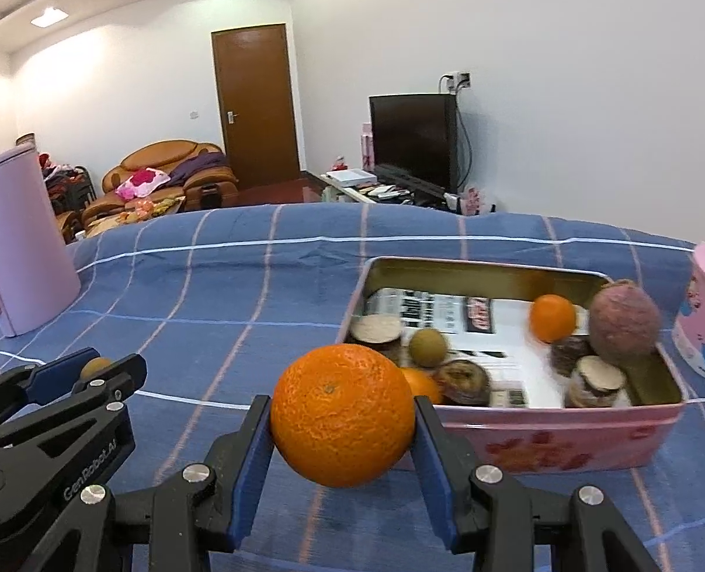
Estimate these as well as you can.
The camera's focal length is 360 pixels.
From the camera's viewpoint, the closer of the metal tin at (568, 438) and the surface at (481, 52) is the metal tin at (568, 438).
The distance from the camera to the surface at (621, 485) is 131 mm.
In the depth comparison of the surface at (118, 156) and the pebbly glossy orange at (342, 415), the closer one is the pebbly glossy orange at (342, 415).
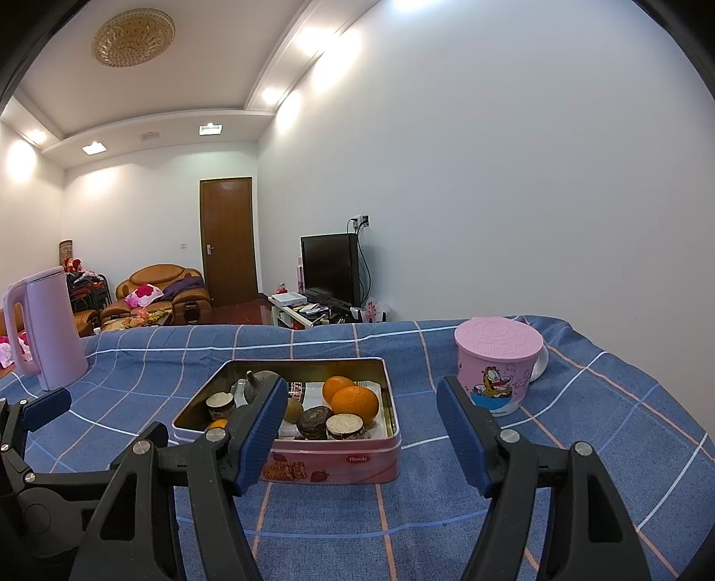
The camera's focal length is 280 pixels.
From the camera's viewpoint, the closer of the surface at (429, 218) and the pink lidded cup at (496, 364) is the pink lidded cup at (496, 364).
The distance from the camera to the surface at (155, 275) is 3054 mm.
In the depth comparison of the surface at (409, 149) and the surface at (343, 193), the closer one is the surface at (409, 149).
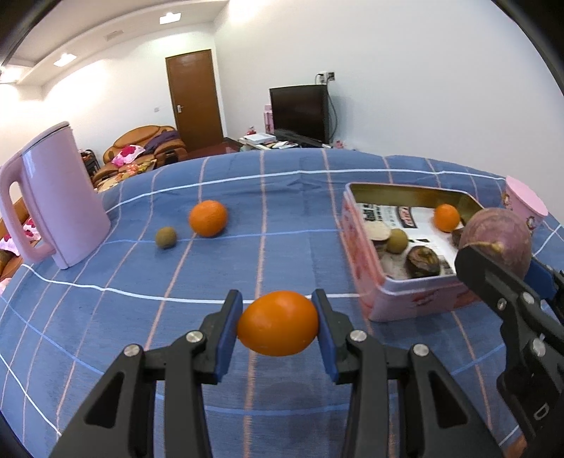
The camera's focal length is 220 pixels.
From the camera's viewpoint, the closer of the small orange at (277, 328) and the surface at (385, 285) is the small orange at (277, 328).
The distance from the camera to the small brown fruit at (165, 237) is 235 mm.
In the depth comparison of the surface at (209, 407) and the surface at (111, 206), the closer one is the surface at (209, 407).
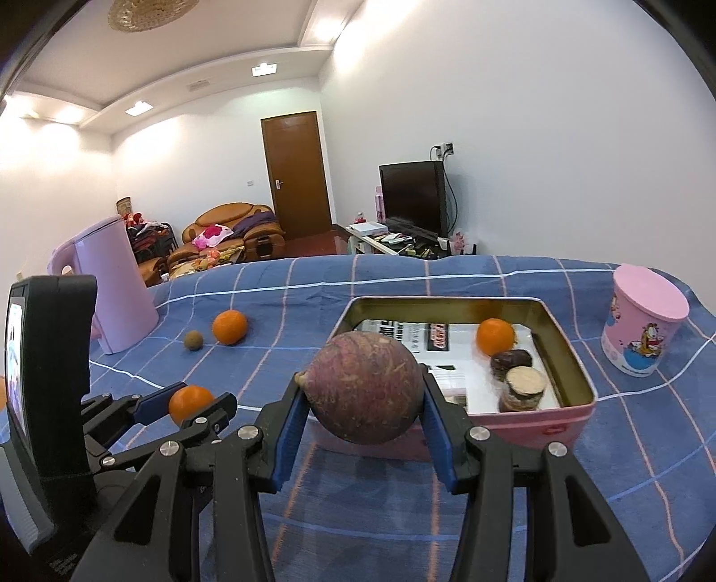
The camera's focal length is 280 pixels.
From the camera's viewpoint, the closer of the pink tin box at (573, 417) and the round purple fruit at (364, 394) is the round purple fruit.
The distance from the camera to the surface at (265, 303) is 350 mm.
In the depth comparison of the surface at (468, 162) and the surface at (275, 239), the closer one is the surface at (468, 162).
